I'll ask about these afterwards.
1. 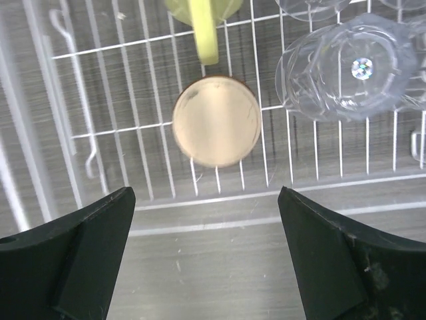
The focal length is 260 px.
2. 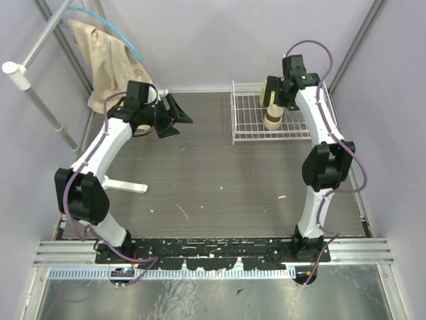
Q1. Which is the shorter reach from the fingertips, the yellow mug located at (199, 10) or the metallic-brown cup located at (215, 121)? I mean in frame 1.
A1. The metallic-brown cup.

